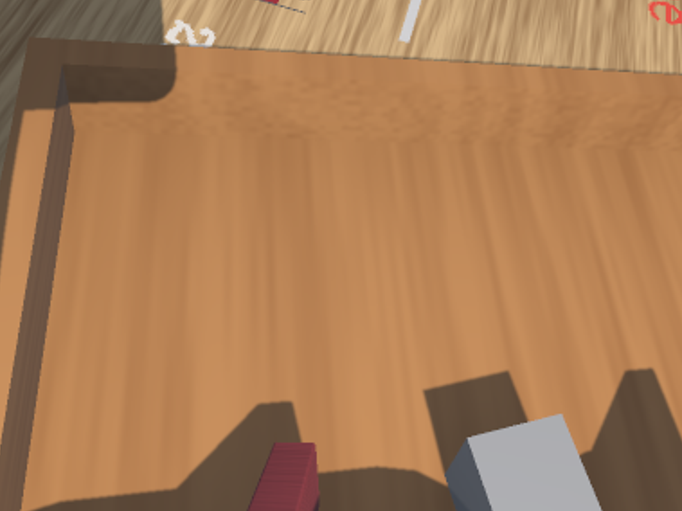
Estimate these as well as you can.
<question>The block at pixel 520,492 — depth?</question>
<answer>13.7 centimetres</answer>
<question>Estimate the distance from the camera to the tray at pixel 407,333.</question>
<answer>16.9 centimetres</answer>
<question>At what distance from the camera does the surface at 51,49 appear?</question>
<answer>17.1 centimetres</answer>
